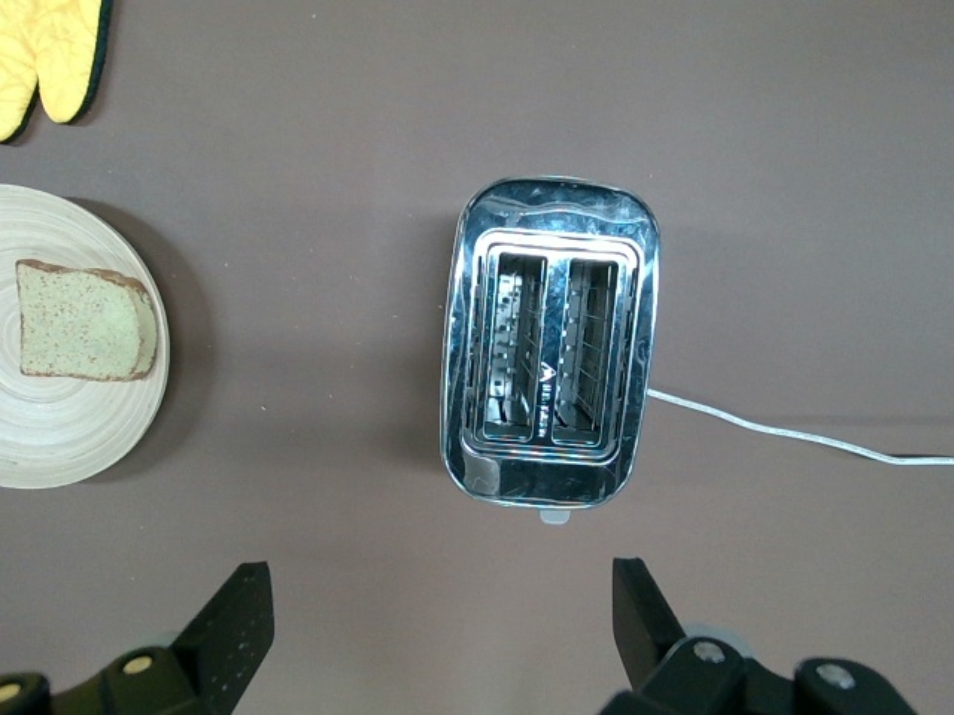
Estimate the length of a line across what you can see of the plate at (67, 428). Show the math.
Real size ≈ 27.2 cm
Opposite edges: (84, 210), (84, 478)
Size in the image = 478 - 210 = 268 px
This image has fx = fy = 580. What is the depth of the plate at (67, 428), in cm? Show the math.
Distance from the camera = focal length × real size / size in the image = 580 × 27.2 / 268 = 58.9 cm
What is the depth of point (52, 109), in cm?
56.3
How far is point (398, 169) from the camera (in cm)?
58.3
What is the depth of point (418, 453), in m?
0.62
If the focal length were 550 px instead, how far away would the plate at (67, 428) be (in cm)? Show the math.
Distance from the camera = focal length × real size / size in the image = 550 × 27.2 / 268 = 55.8 cm
